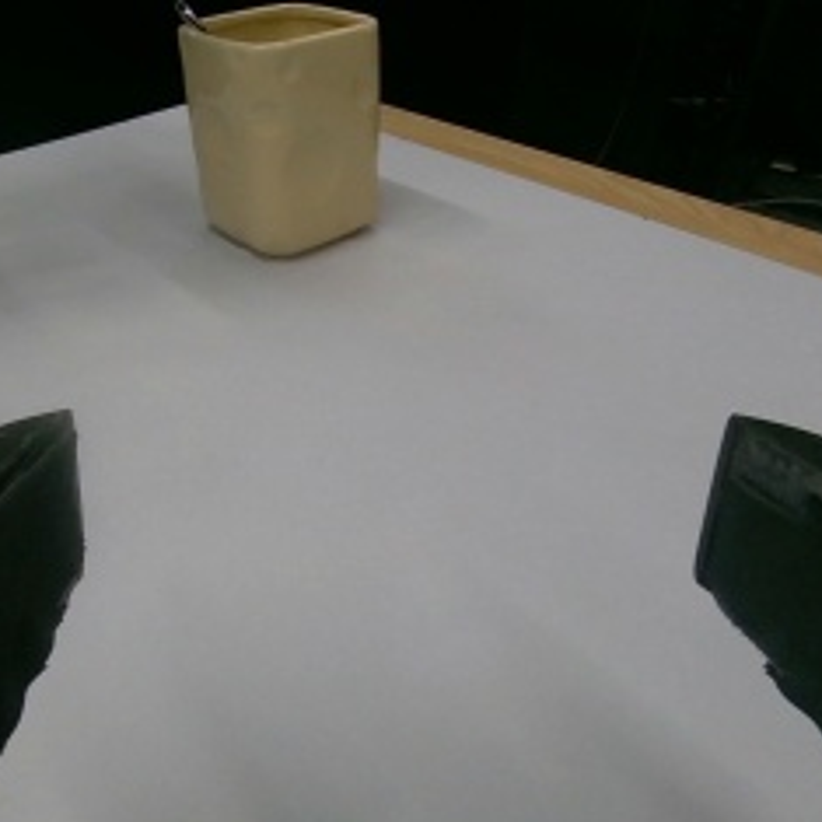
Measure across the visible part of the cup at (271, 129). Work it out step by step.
Physical size: about 9.9 cm
Endpoints: (190, 129), (379, 129)
Size in pixels = 379 - 190 = 189 px
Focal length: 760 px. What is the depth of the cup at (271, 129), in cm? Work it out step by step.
Distance = focal length * physical size / size in pixels = 760 * 9.9 / 189 = 39.8 cm
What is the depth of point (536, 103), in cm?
155.6
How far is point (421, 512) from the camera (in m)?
0.263
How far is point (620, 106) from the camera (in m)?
1.446
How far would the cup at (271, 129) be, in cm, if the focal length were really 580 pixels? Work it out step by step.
Distance = focal length * physical size / size in pixels = 580 * 9.9 / 189 = 30.4 cm
